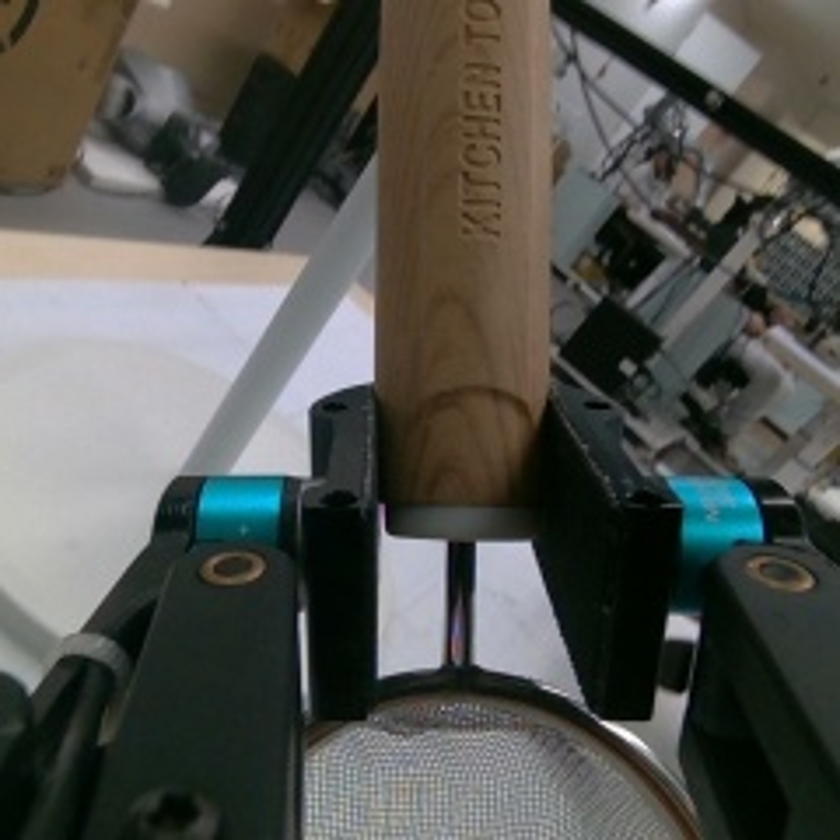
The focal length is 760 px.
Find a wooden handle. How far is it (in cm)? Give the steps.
Pixel: (463, 47)
Endpoints: (380, 268), (548, 270)
Size in pixels = √((548 - 380)² + (270 - 268)²) = 168 px
Real size ≈ 2.0 cm
Depth = focal length · real size / size in pixels = 760 · 2.0 / 168 = 9.0 cm
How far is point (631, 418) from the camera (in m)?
3.269
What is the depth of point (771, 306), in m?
3.499
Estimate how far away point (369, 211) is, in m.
0.269
